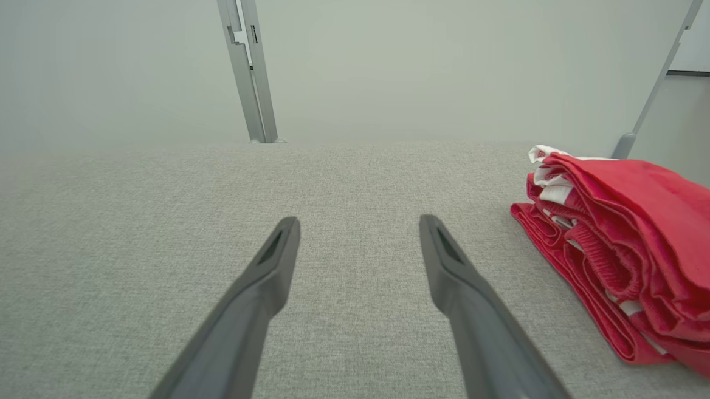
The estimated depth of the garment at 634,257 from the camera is 16.9 centimeters.
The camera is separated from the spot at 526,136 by 79.4 centimeters.
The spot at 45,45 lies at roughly 62.7 centimeters from the camera.
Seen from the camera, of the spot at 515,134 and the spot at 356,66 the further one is the spot at 515,134.
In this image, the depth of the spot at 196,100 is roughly 71.2 centimeters.
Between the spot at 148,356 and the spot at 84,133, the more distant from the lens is the spot at 84,133.
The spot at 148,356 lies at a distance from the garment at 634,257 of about 29.3 centimeters.
